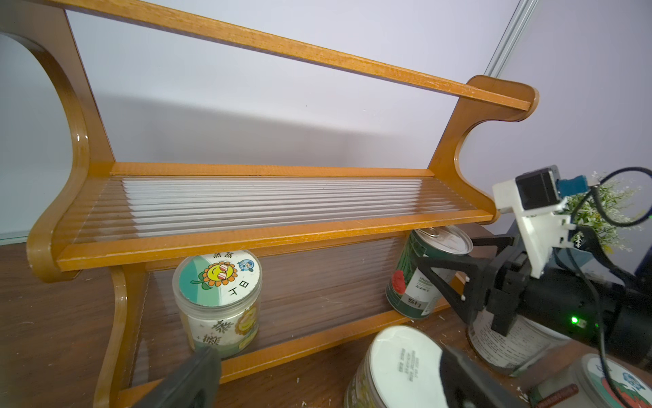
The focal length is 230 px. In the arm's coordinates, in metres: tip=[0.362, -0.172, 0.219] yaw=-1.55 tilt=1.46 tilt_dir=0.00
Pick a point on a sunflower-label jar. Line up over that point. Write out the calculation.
Sunflower-label jar: at (218, 289)
Where the gripper would land: (310, 399)
Gap right in the image ≈ -0.086 m
Gap up in the image ≈ 0.098 m
Image right, in the arm's axes = (cos(yaw), sin(yaw)) = (cos(-1.55), sin(-1.55)) = (0.021, -1.000)
Image up, in the arm's axes = (-sin(yaw), cos(yaw)) = (1.000, 0.021)
Move = gap right × image right + gap up × image up = -0.086 × (0.021, -1.000) + 0.098 × (1.000, 0.021) = (0.096, 0.088) m
New position = tip + move = (0.362, -0.172) + (0.096, 0.088) = (0.458, -0.084) m
Distance to move = √(0.096² + 0.088²) = 0.130 m
Lined up already (within 0.02 m)? 0.130 ≥ 0.02, so no
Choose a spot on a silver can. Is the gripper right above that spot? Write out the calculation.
Silver can: at (420, 278)
Where the gripper would land: (310, 399)
Gap right in the image ≈ 0.145 m
Gap up in the image ≈ 0.158 m
Image right, in the arm's axes = (cos(yaw), sin(yaw)) = (cos(-1.55), sin(-1.55)) = (0.021, -1.000)
Image up, in the arm's axes = (-sin(yaw), cos(yaw)) = (1.000, 0.021)
Move = gap right × image right + gap up × image up = 0.145 × (0.021, -1.000) + 0.158 × (1.000, 0.021) = (0.161, -0.142) m
New position = tip + move = (0.362, -0.172) + (0.161, -0.142) = (0.523, -0.314) m
Distance to move = √(0.161² + (-0.142)²) = 0.215 m
Lined up (within 0.02 m)? 0.215 ≥ 0.02, so no
